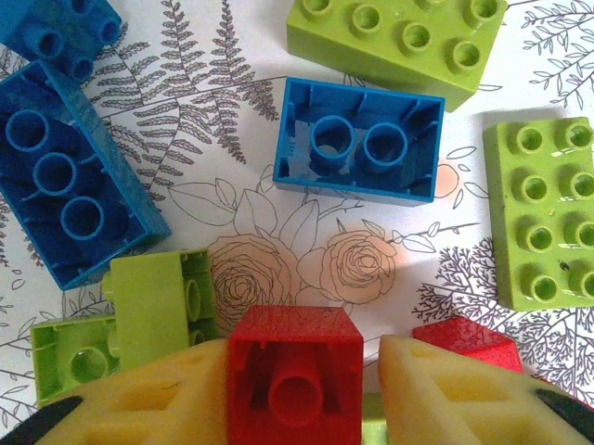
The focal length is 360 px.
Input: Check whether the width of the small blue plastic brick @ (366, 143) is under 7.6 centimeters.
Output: yep
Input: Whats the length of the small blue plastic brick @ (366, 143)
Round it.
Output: 5 centimeters
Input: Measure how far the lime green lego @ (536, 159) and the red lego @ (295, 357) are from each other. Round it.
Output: 10 centimeters
